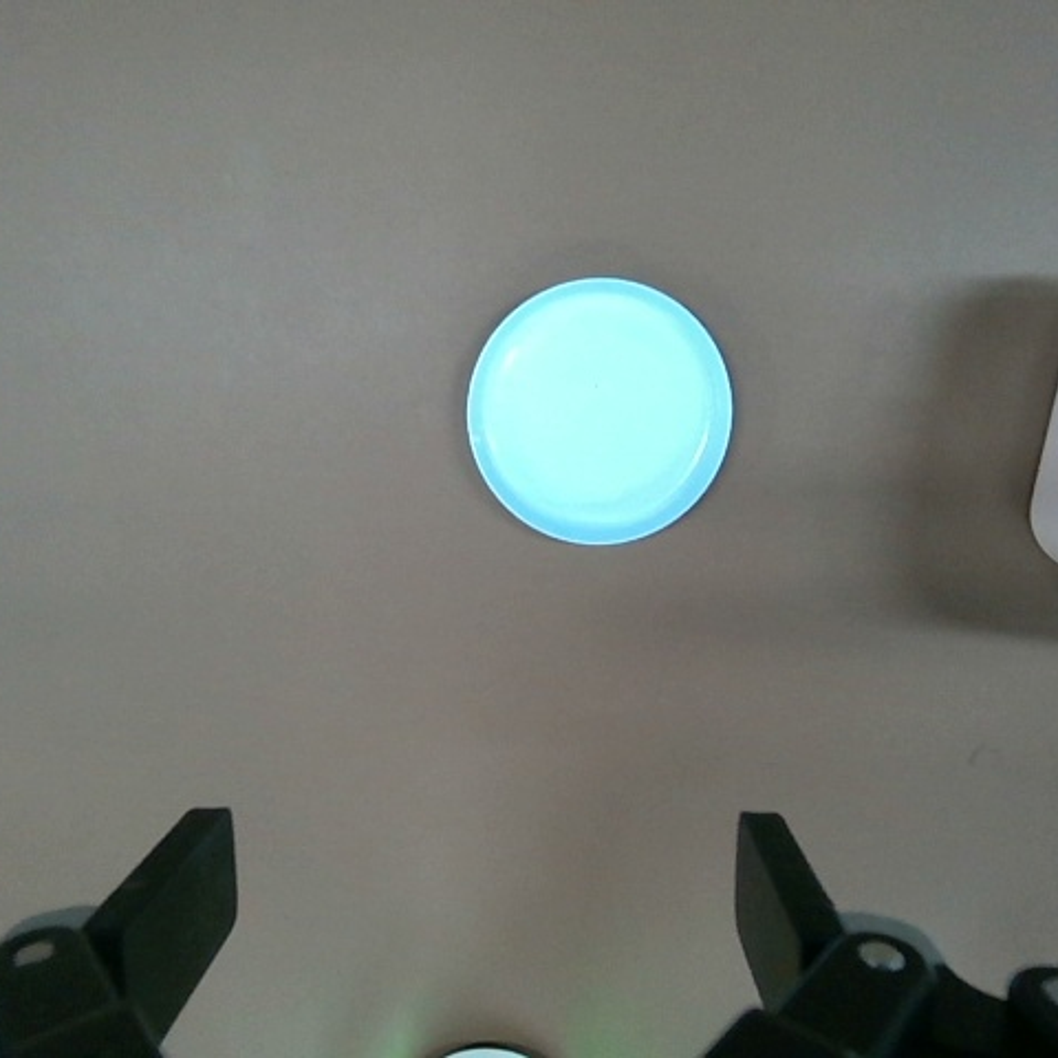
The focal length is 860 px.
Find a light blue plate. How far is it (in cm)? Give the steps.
Location: (602, 391)
Endpoints: (599, 278), (599, 543)
Size in the image = 543 − 278 = 265 px
Real size ≈ 18.6 cm
Distance = focal length × real size ÷ size in the image = 860 × 18.6 ÷ 265 = 60.4 cm
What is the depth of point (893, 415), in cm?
61.5
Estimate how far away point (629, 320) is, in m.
0.599
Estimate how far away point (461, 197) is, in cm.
59.4
